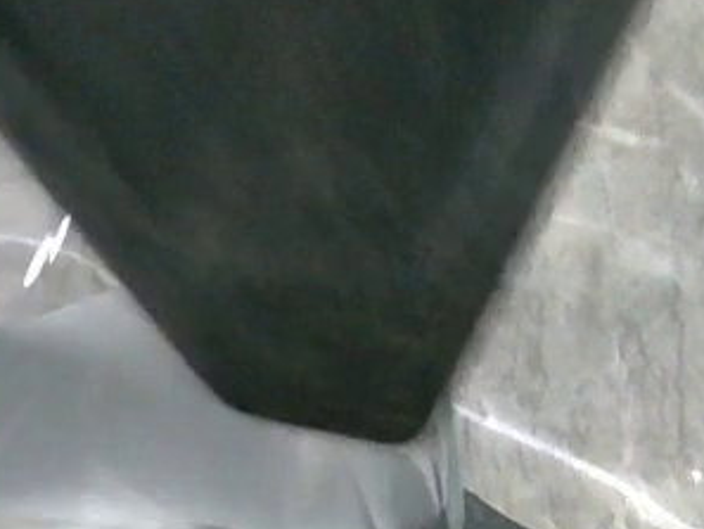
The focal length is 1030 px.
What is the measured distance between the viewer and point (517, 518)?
25.3 cm

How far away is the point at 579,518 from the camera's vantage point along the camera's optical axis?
250 mm

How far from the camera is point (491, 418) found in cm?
25.8

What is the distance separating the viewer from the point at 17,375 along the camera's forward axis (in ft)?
0.307

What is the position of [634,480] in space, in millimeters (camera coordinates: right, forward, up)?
(64, 249, -51)

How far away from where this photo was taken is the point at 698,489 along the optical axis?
0.247 m

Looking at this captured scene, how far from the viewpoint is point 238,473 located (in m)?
0.097

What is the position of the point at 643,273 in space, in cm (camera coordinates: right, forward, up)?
(6.7, 25.7, -0.3)

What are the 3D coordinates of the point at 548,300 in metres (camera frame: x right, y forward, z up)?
(0.046, 0.260, -0.009)

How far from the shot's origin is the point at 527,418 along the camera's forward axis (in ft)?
0.841

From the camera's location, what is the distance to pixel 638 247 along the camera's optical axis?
25.8 centimetres

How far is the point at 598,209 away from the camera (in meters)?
0.261
